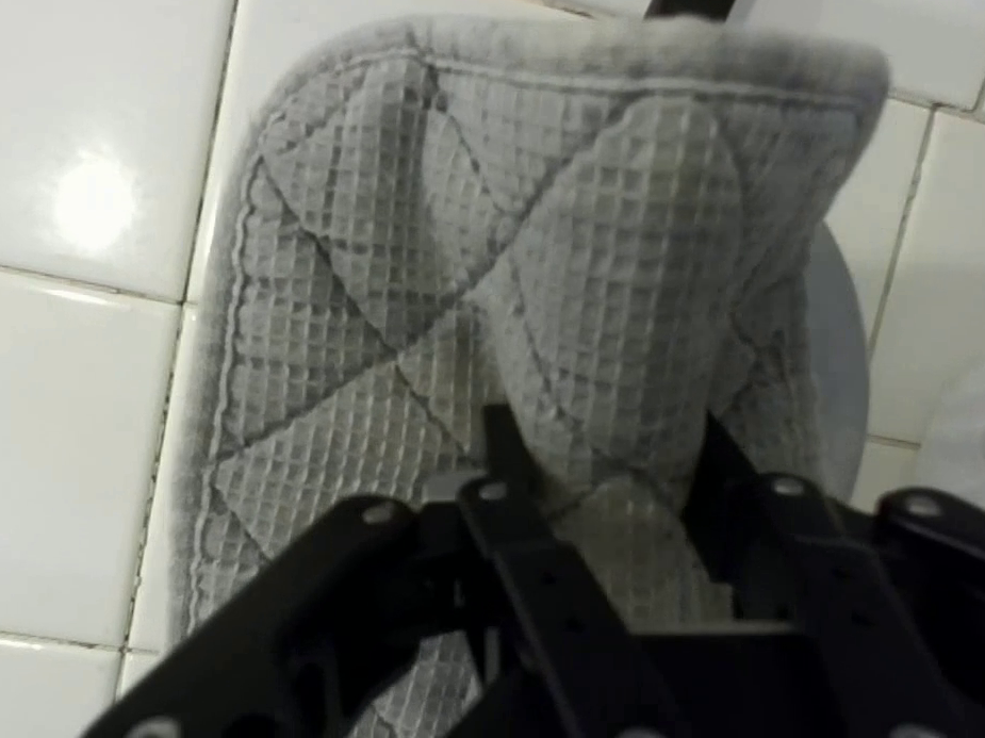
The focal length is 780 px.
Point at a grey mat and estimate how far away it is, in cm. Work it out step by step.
Location: (422, 313)
Endpoints: (200, 328), (811, 331)
Span in the image = sqrt((811 - 200)^2 + (331 - 328)^2) = 611 px
Physical span ≈ 12.2 cm
Distance = focal length * physical span / span in the image = 780 * 12.2 / 611 = 15.6 cm
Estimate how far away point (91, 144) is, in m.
0.225
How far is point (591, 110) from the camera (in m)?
0.116
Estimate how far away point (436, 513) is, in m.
0.128
